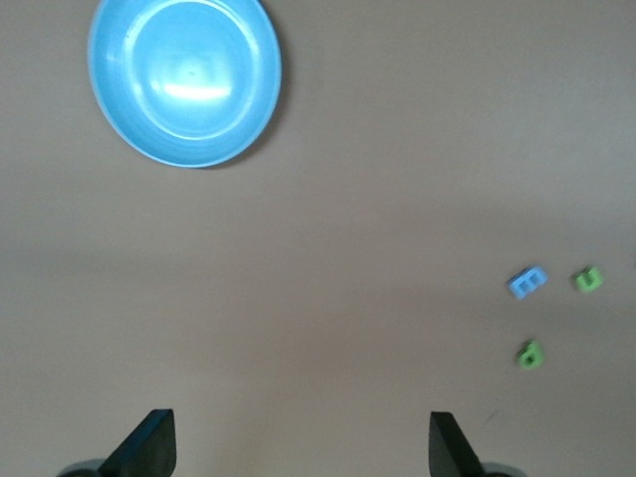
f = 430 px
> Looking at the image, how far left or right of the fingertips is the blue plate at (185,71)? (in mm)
144 millimeters left.
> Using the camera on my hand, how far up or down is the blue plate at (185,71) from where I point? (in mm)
250 millimeters up.
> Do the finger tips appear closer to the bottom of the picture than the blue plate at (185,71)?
Yes.
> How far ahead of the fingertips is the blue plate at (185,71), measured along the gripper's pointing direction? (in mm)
320 millimeters.
